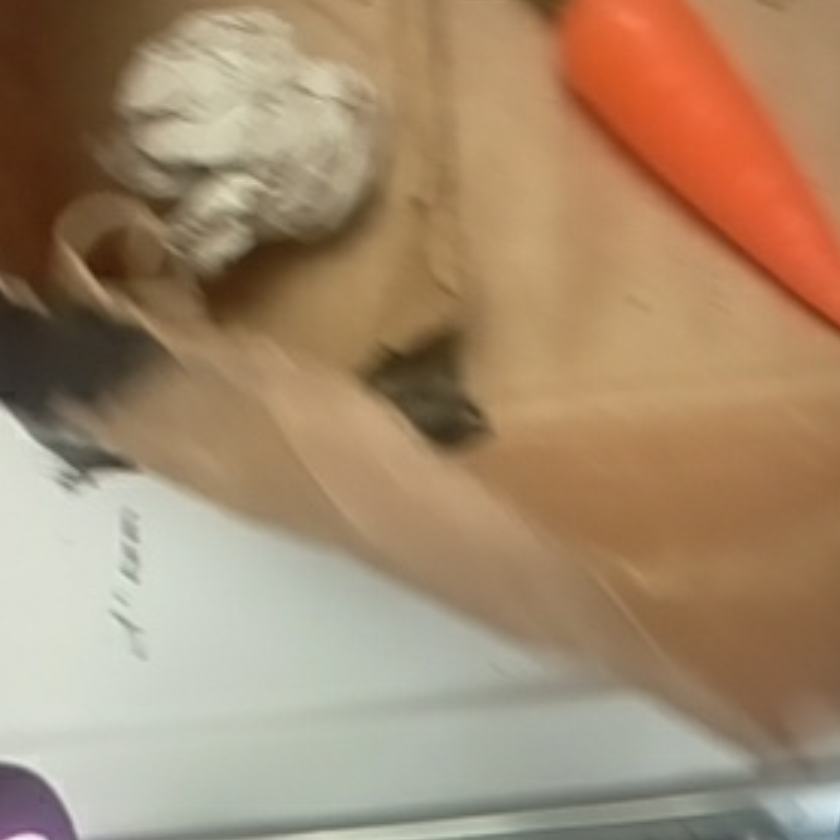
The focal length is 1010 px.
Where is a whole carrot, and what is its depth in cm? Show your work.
Pixel: (705, 101)
Edge pixels: (619, 144), (726, 58)
Size in the image = sqrt((726 - 619)^2 + (144 - 58)^2) = 137 px
Physical size ≈ 2.8 cm
Distance = focal length * physical size / size in the image = 1010 * 2.8 / 137 = 20.6 cm
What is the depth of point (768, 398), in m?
0.22
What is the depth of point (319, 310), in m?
0.23
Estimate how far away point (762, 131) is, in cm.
21.0
